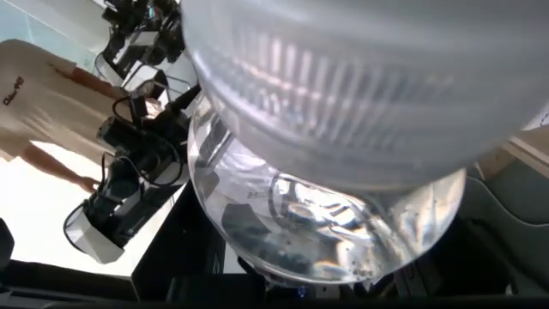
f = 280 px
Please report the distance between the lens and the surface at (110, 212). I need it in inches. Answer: roughly 23.0 inches
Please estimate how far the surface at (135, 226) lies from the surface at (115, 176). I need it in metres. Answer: roughly 0.130 metres
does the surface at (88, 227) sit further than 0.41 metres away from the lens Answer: yep
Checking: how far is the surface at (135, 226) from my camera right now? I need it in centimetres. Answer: roughly 61.3 centimetres
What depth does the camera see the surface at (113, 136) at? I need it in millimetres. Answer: roughly 534 millimetres
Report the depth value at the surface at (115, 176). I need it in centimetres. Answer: roughly 55.3 centimetres
